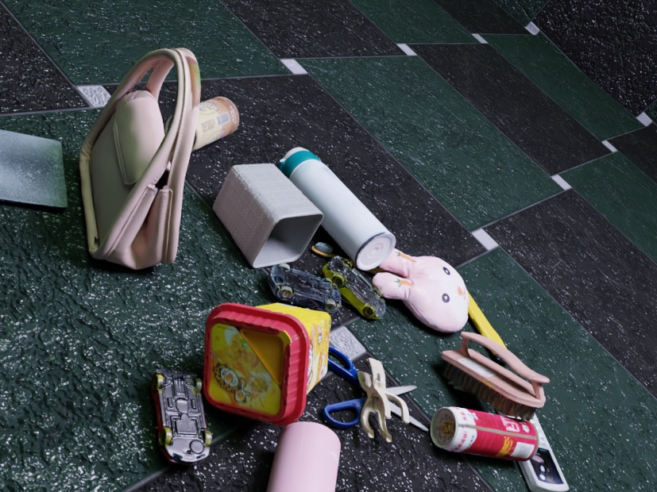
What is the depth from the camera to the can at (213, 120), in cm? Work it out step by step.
Edges: (229, 99), (194, 150)
Actual span across the view ≈ 9.0 cm
Span in pixels = √((229 - 194)² + (150 - 99)²) = 62 px
Focal length ≈ 730 px
Depth = focal length × actual span / span in pixels = 730 × 9.0 / 62 = 106.0 cm
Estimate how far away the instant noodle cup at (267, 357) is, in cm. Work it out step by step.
Edges: (204, 364), (327, 364)
Actual span across the view ≈ 13.1 cm
Span in pixels = 327 - 204 = 123 px
Depth = focal length × actual span / span in pixels = 730 × 13.1 / 123 = 77.7 cm
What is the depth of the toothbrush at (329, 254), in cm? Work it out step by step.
Edges: (311, 245), (379, 272)
Actual span across the view ≈ 10.6 cm
Span in pixels = √((379 - 311)² + (272 - 245)²) = 73 px
Depth = focal length × actual span / span in pixels = 730 × 10.6 / 73 = 106.0 cm
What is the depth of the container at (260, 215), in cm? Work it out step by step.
Edges: (226, 177), (302, 254)
Actual span across the view ≈ 14.4 cm
Span in pixels = √((302 - 226)² + (254 - 177)²) = 108 px
Depth = focal length × actual span / span in pixels = 730 × 14.4 / 108 = 97.3 cm
